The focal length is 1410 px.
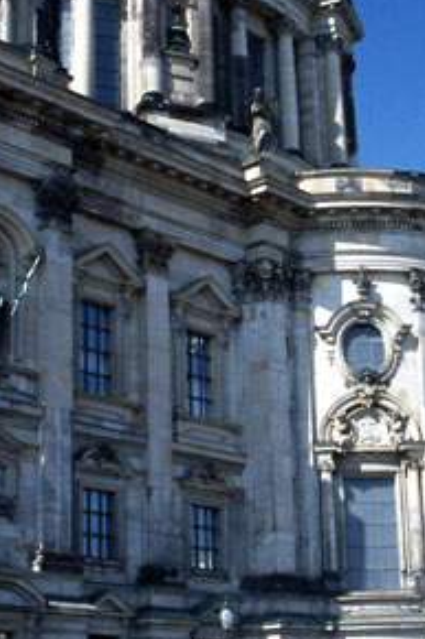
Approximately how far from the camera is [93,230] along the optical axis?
38184mm

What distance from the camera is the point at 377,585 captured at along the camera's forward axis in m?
41.7

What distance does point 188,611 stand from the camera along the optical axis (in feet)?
123

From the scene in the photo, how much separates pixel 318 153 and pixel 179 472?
19567 mm

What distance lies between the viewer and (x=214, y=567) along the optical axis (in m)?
39.8

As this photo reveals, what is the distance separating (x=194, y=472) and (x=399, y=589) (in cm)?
725

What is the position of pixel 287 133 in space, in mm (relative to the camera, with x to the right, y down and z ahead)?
(2815, -7000, 52863)

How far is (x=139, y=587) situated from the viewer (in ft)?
120

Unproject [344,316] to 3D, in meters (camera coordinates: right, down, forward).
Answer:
(4.07, -0.11, 43.46)

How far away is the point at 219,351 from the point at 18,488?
9.78 m

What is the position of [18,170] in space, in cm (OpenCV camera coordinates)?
(-492, -377, 3559)

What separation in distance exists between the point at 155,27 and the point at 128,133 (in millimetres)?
12084

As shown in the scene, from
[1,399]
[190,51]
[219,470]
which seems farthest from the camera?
[190,51]

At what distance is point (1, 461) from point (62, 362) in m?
3.28

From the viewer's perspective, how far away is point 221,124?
49.0m

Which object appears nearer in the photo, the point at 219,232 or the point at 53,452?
the point at 53,452

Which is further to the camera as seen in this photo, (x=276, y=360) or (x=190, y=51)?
(x=190, y=51)

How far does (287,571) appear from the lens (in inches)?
1575

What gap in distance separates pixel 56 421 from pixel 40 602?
4.51m

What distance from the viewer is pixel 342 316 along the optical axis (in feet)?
142

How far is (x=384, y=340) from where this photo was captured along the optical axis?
4347 cm

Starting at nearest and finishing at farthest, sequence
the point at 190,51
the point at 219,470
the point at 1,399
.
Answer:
the point at 1,399 < the point at 219,470 < the point at 190,51
